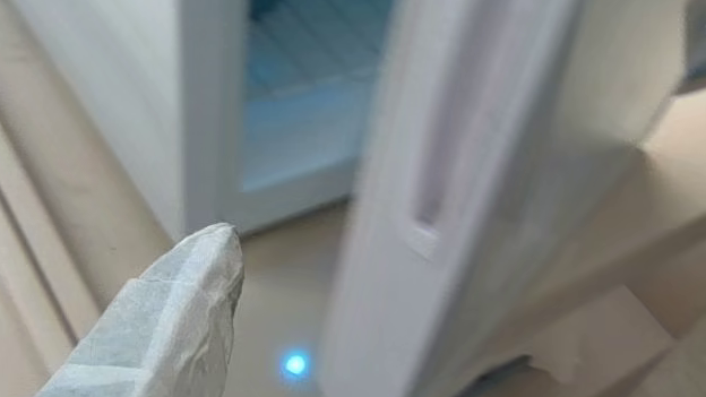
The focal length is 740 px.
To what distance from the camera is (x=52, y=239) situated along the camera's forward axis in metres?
0.45

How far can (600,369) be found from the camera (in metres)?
1.08

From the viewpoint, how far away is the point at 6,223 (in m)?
0.45

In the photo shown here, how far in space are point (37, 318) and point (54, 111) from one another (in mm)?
175

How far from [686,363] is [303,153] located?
138.8 cm

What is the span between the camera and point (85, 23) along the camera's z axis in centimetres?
43.3

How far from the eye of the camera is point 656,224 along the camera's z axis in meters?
0.58

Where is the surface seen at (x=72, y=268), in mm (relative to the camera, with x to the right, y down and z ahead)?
(-153, 41, 436)

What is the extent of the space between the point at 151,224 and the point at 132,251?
0.02 meters

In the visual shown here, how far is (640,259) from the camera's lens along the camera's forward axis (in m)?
0.58

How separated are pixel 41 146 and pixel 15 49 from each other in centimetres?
9.1

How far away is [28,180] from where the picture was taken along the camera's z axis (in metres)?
0.48

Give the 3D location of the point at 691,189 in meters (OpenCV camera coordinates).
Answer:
(0.293, -0.009, 0.617)

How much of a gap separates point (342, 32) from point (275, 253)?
192mm

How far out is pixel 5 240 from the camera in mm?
443

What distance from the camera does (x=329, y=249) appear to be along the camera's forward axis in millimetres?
499

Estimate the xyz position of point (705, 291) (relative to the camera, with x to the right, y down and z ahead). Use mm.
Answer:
(522, 135, 1039)
